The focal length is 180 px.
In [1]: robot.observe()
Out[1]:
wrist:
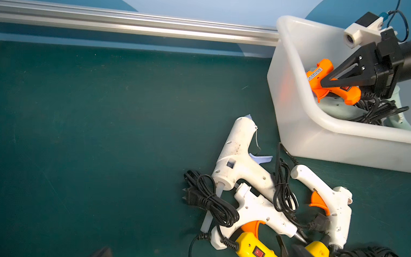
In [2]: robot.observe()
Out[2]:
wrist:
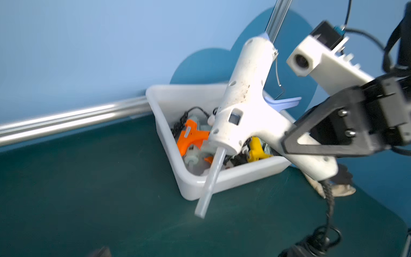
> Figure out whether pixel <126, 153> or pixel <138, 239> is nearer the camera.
pixel <138, 239>
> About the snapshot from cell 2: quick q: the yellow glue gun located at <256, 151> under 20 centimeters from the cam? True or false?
false
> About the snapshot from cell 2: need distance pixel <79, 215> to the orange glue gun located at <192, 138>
~27.0 centimeters
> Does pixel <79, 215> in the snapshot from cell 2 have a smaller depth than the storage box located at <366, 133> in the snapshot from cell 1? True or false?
false
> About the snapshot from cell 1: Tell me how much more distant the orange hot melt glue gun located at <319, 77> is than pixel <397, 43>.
~8.7 centimeters
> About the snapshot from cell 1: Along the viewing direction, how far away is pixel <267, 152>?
~34.5 centimeters
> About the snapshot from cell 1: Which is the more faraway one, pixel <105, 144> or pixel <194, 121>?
pixel <194, 121>
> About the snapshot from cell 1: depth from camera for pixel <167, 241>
~23.4 centimeters
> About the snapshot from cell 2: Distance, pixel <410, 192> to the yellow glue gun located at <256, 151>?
~43.7 centimeters
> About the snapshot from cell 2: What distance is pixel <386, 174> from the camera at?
~51.8 centimeters
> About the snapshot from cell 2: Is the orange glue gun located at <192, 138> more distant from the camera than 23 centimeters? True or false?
true
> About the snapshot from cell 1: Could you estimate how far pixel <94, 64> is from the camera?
~39.8 centimeters
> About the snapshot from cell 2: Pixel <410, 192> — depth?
~49.2 centimeters
